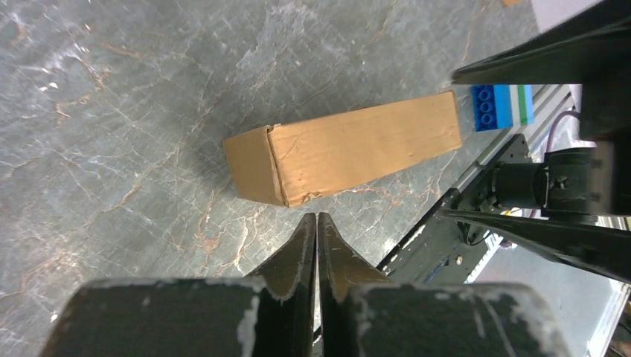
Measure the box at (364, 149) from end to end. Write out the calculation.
Real span ≈ 19.5 cm
Opposite edges: (233, 174), (459, 132)
Span in the image = sqrt((459 - 233)^2 + (174 - 132)^2) = 230 px
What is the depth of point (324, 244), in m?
0.10
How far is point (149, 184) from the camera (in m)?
0.24
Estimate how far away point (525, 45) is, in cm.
17.5
